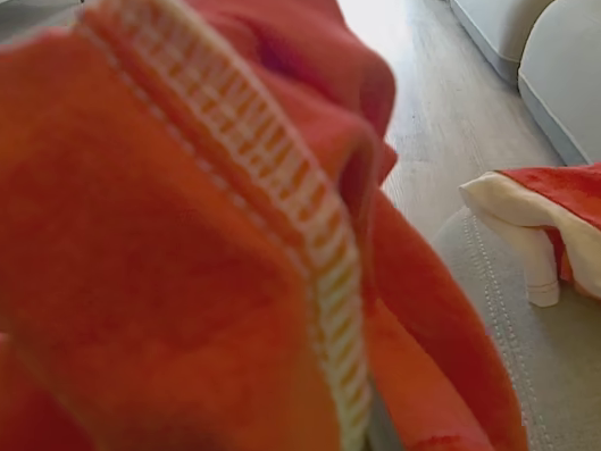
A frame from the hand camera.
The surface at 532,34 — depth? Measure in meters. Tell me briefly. That's 1.52 meters.
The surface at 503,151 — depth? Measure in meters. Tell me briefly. That's 1.41 meters.
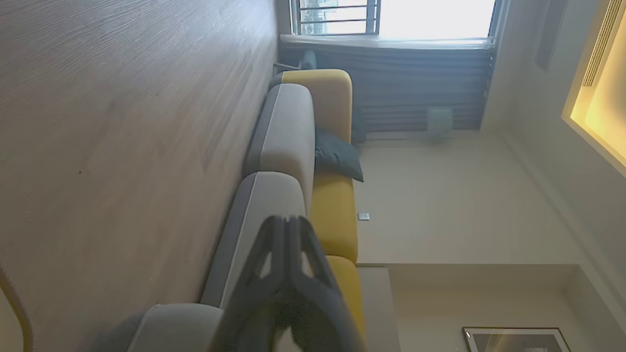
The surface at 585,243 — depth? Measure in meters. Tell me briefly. That's 3.09 meters.
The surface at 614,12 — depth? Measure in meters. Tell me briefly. That's 3.07 meters.
